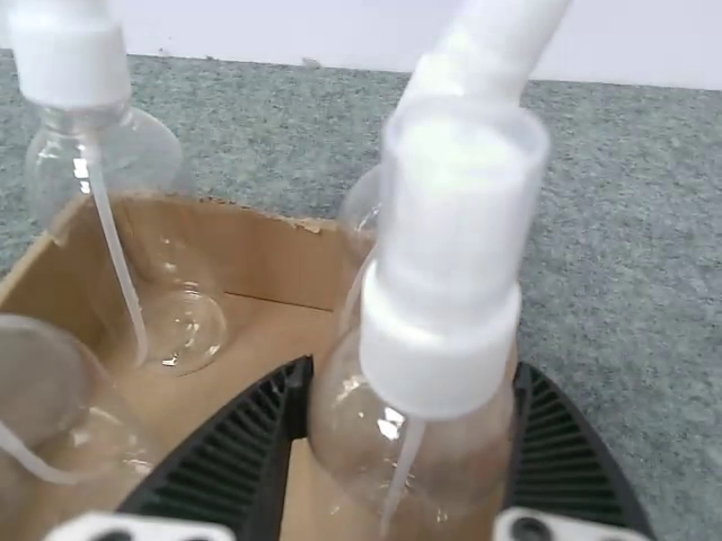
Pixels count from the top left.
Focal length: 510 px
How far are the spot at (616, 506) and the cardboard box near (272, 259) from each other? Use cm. 14.8
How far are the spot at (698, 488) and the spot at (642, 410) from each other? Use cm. 3.0
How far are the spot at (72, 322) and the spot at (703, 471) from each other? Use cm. 23.2
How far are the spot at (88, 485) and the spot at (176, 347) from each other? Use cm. 5.4
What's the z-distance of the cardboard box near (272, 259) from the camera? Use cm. 20.0
